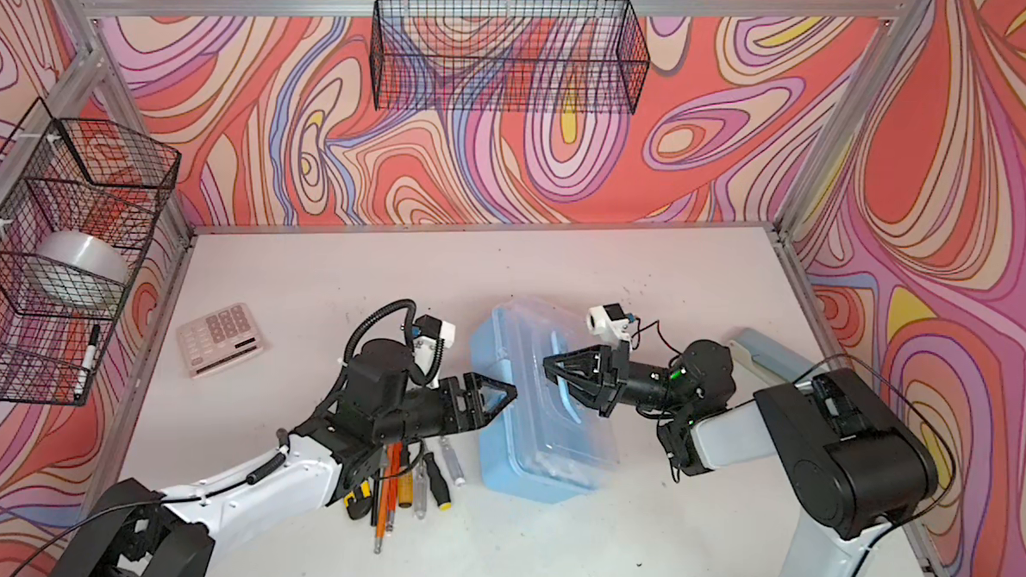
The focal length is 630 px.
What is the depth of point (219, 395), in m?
0.998
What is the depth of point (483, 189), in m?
1.224
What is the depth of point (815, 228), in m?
1.198
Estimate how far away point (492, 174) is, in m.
1.200
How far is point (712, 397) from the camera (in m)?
0.719
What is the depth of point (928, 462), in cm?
51.6
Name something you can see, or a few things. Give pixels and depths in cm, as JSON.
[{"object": "white tape roll", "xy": [85, 274], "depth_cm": 71.3}]
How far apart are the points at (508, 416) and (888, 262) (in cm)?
65.8
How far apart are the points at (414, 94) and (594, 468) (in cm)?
66.1
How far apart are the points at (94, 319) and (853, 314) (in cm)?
116.0
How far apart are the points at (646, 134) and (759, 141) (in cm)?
20.6
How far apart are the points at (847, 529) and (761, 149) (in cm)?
81.4
